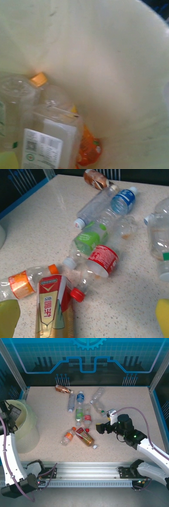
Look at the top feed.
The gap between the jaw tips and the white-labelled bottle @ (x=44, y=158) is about 0.17 meters.
